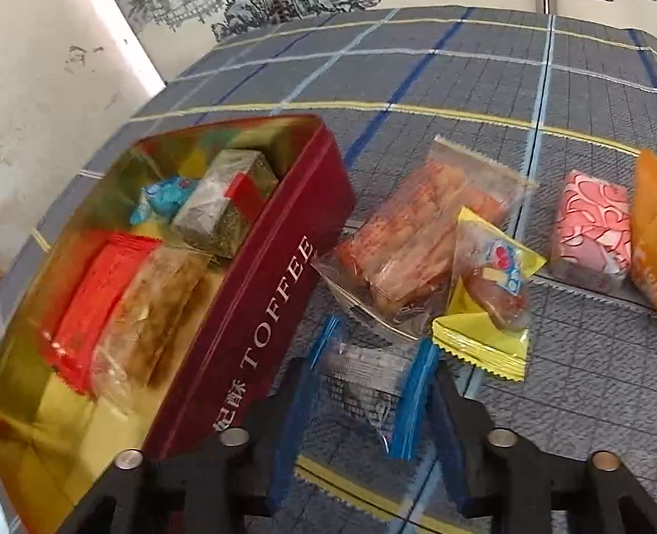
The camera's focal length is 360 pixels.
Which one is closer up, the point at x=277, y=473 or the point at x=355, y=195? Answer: Pretty sure it's the point at x=277, y=473.
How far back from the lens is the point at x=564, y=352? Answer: Looks like 111 millimeters.
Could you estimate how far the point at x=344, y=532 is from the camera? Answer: Roughly 102 millimeters from the viewpoint.
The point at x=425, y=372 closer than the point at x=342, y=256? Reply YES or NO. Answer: YES
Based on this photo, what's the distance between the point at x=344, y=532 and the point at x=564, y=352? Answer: They're about 105 millimeters apart.
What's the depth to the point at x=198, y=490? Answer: It's roughly 60 millimeters from the lens.
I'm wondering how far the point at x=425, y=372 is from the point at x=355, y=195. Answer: Close to 114 millimeters.
